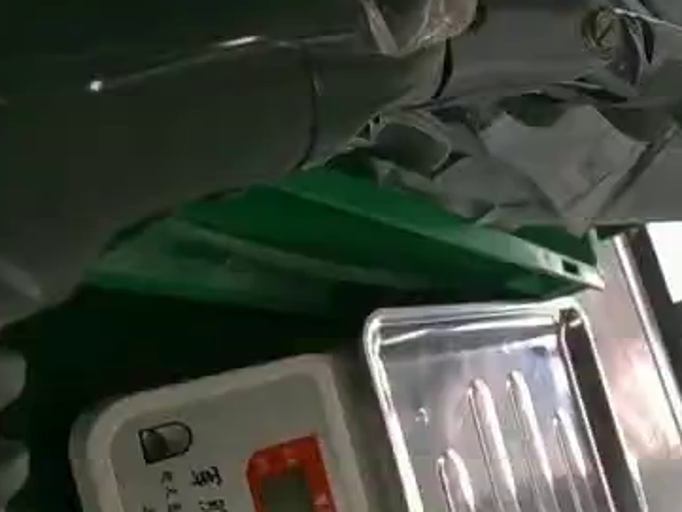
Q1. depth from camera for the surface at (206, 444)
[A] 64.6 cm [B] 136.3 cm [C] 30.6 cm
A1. C

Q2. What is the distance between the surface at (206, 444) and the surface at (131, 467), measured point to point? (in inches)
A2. 1.0 in

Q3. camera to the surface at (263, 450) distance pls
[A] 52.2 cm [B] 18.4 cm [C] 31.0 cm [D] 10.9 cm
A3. C

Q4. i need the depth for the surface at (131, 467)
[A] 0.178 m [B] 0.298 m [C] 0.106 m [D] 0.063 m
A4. B

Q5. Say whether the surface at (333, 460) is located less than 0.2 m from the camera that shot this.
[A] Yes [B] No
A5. B

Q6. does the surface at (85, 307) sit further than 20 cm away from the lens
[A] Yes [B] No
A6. A

